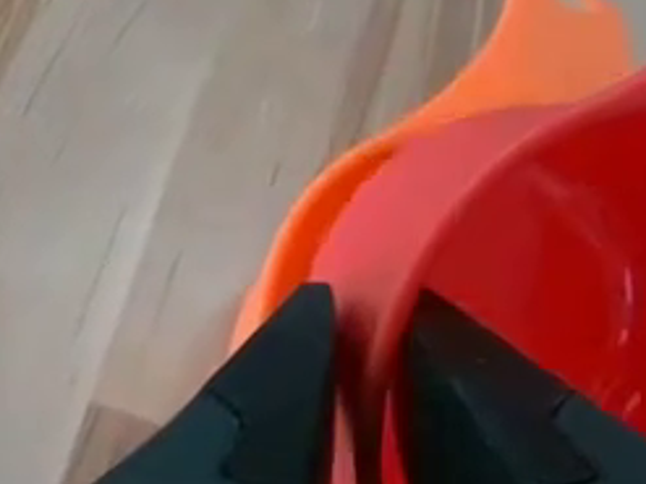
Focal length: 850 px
Query: So which is further, pixel (x=490, y=482) or the orange cup located at (x=553, y=35)?
Result: the orange cup located at (x=553, y=35)
Query: Tell me the distance from the viewpoint to pixel (x=550, y=194).
Result: approximately 5.0 in
Query: Under 4 in from the camera, pixel (x=283, y=121)? (yes/no)
Result: no
Query: For this image, is pixel (x=500, y=472) less than 5.1 in away from the camera? (yes/no)
Result: yes
Query: Which sits closer to the camera, pixel (x=103, y=210) or pixel (x=642, y=56), in this frame?
Result: pixel (x=103, y=210)
